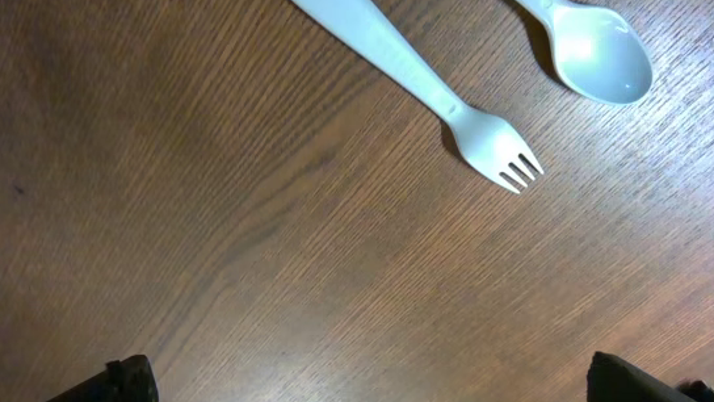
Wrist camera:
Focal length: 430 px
how far should the hand go to the side and up or down to be in front of the spoon near x=599, y=54
Roughly is fine. Right: 10 centimetres and up: 6 centimetres.
Guess how far the fork near x=494, y=150 is from the lens. Roughly is fine. 20 centimetres.
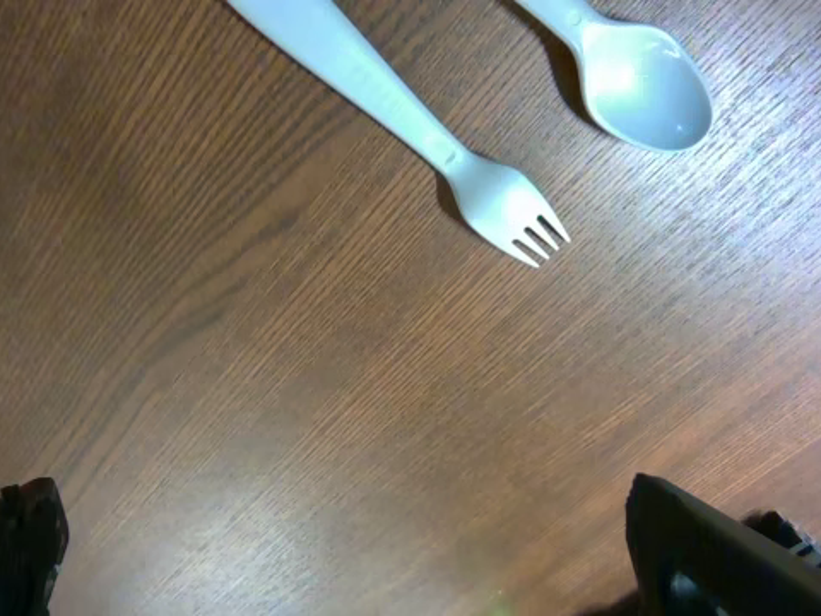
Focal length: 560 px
how far should the hand go to the side and up or down to be in front of the spoon near x=642, y=84
Roughly is fine. Right: 10 centimetres and up: 6 centimetres.
Guess how far the spoon near x=642, y=84 is from the lens. Roughly is fine. 19 centimetres.
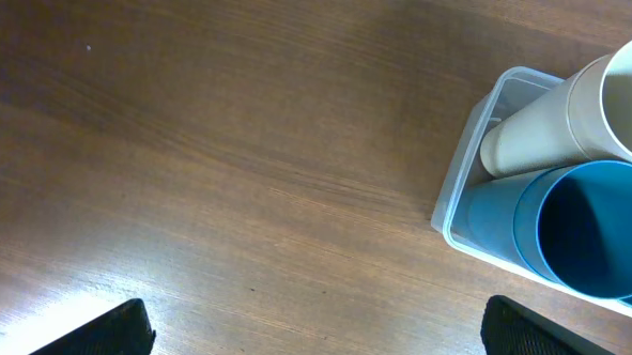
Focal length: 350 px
Guess how far the blue cup near x=568, y=219 is from the lens. Roughly is fine. 31 centimetres.
